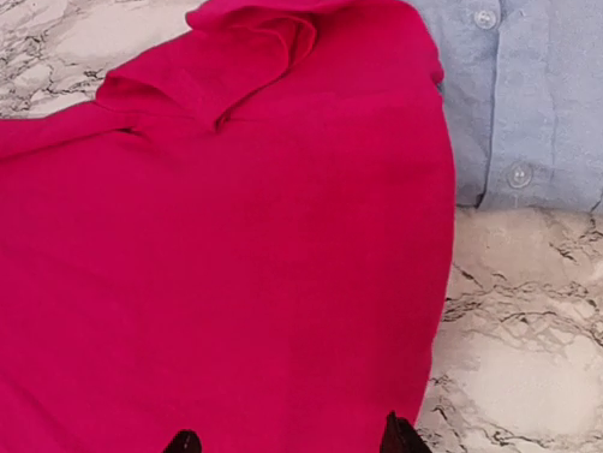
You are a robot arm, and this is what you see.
Is the light blue shirt at (554, 42) closer to the left or right edge of the photo?
Right

Would the part of the red garment at (207, 250) survive a crop that discards the left half of the image?
No

